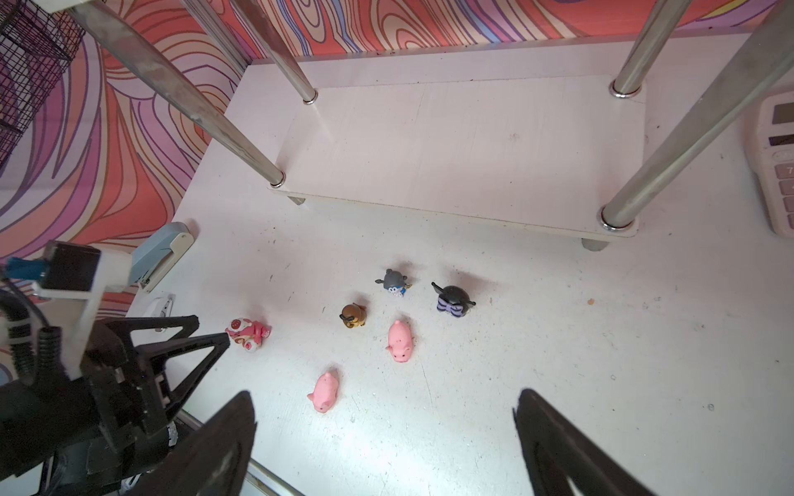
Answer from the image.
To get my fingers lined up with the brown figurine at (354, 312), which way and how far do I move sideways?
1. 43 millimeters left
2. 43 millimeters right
1. 43 millimeters left
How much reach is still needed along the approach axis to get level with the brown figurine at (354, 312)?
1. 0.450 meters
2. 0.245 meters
2. 0.245 meters
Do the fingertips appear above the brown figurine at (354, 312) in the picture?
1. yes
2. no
2. no
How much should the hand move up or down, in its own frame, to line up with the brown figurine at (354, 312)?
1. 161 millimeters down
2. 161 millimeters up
1. 161 millimeters down
